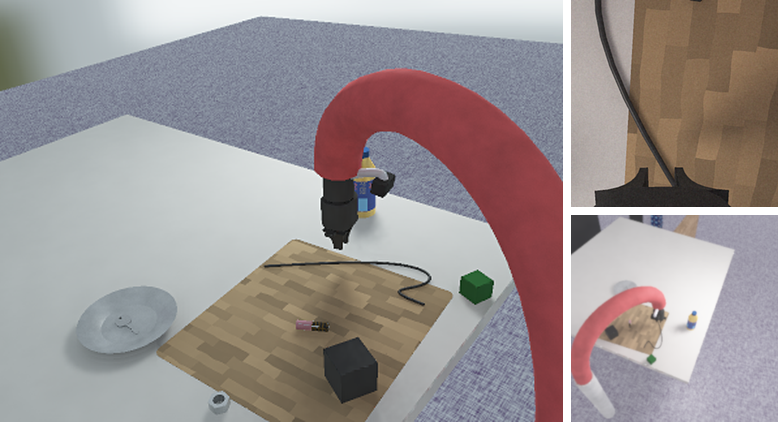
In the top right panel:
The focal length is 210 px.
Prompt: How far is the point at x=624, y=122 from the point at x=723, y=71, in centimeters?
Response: 9.1 centimeters

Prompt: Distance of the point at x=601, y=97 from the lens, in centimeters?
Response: 17.2 centimeters

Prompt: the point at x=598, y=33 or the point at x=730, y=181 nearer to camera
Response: the point at x=598, y=33

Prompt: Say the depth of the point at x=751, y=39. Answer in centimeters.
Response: 16.8 centimeters

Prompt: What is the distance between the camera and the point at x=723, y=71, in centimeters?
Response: 17.2 centimeters

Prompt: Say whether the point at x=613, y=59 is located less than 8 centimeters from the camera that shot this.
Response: no

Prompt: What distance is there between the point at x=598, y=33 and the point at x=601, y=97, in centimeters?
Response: 5.1 centimeters

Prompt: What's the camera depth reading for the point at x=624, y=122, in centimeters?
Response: 17.7 centimeters

